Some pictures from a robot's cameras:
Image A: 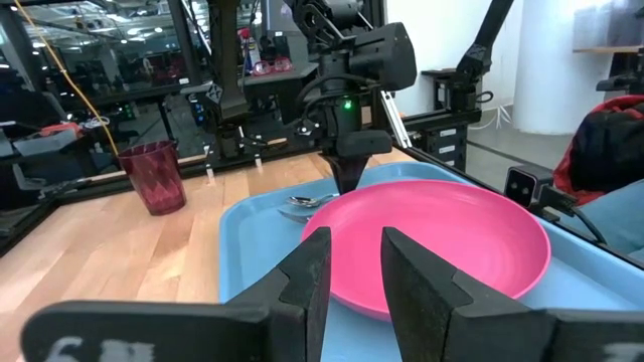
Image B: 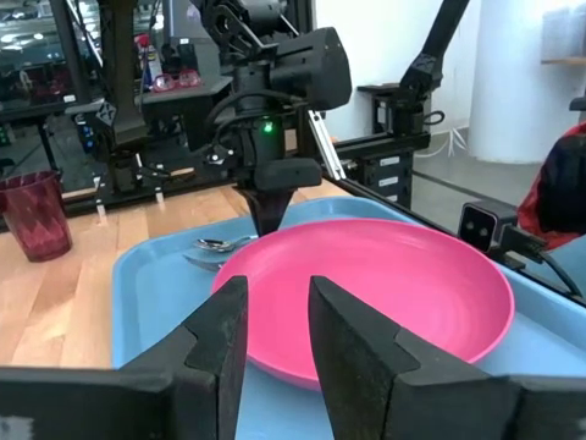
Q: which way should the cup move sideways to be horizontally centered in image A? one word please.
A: Right.
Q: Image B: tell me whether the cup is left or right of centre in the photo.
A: Left.
